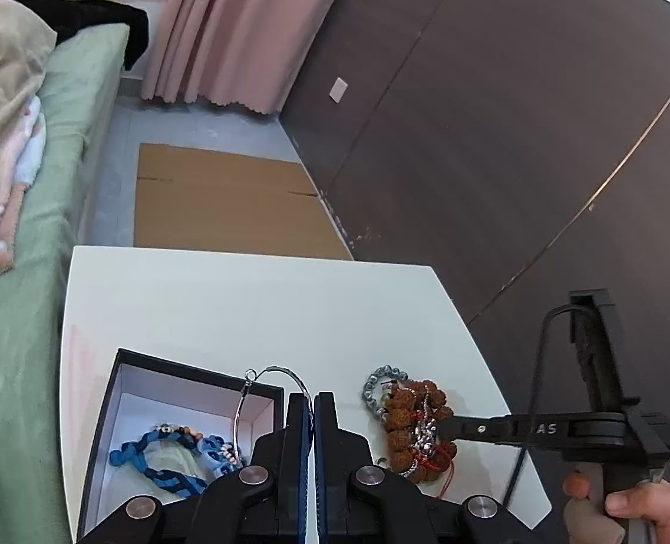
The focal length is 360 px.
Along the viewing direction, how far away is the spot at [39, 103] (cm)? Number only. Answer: 35.4
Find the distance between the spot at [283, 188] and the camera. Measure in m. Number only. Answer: 1.321
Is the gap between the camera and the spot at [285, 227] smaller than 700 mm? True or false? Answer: False
